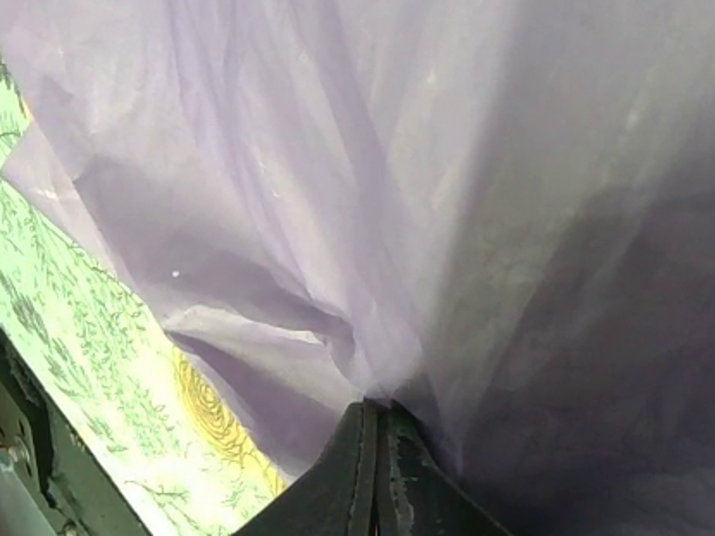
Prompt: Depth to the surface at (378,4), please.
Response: 12.0 centimetres

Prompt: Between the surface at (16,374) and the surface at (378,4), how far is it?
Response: 30.6 centimetres

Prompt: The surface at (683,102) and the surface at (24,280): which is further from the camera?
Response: the surface at (24,280)

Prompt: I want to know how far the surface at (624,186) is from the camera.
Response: 9.6 centimetres

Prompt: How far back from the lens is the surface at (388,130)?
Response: 12.5 centimetres

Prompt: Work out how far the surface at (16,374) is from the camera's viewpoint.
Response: 35.9 centimetres

